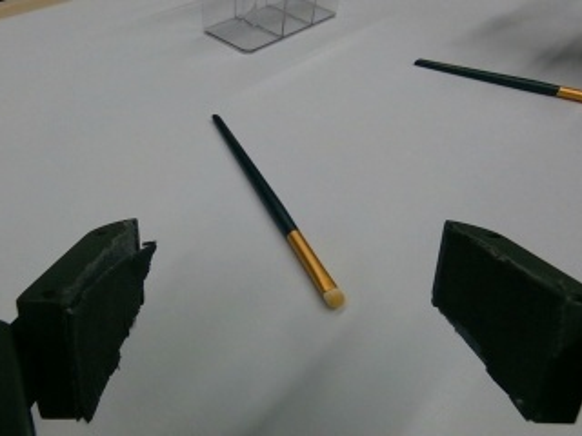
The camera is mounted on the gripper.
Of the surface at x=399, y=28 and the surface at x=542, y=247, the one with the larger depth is the surface at x=399, y=28.
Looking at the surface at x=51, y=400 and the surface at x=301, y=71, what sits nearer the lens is the surface at x=51, y=400.
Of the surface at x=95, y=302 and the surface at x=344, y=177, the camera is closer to the surface at x=95, y=302.
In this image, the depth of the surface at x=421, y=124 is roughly 28.5 cm.
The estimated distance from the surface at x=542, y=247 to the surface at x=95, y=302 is 22.8 cm.
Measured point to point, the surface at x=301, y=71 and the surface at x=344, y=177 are 12.1 cm apart.
